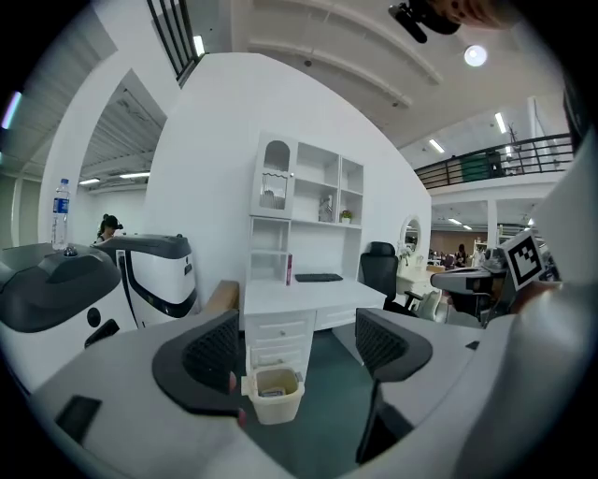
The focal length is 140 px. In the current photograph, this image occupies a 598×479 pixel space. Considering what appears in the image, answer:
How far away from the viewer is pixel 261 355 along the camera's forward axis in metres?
0.674

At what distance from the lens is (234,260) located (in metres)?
1.263

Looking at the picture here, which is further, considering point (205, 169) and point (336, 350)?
point (336, 350)

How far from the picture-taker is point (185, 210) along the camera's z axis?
111.0 centimetres

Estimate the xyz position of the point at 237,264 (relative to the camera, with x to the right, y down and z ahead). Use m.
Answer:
(-0.595, 0.236, 1.273)

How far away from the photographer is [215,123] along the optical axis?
109.8cm

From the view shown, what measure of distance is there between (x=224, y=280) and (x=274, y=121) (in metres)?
1.730

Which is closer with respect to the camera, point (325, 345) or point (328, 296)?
point (328, 296)

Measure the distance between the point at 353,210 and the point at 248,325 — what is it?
1357mm

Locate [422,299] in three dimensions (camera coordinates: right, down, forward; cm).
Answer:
(130.0, 64.0, 115.0)

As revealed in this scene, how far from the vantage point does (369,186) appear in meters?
1.620

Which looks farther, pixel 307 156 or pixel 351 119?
pixel 351 119

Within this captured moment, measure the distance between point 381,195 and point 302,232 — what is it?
1214mm

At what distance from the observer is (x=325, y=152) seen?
3.781ft

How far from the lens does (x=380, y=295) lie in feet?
3.273

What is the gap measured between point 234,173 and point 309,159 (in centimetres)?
74.4

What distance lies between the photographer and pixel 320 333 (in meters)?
1.578
